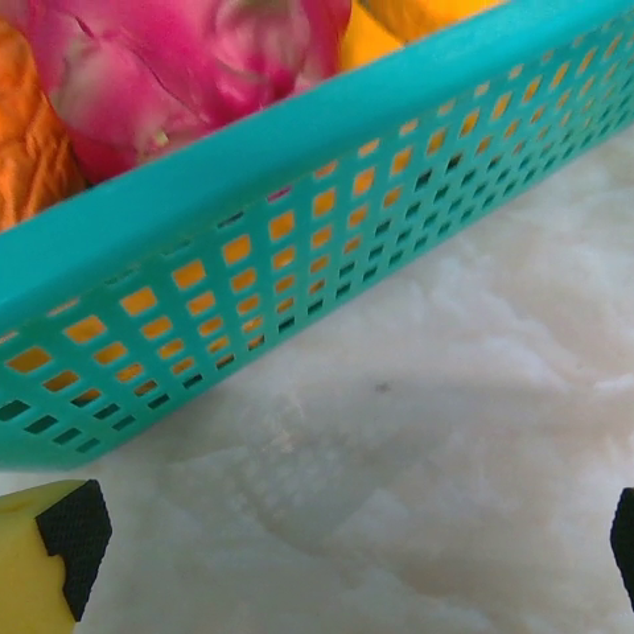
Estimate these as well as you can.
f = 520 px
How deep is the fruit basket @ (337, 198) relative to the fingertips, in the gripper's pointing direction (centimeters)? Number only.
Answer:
4.3
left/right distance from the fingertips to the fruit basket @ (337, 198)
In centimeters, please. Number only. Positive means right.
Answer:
-0.5
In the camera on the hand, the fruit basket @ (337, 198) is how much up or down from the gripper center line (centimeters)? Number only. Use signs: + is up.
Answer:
4.7
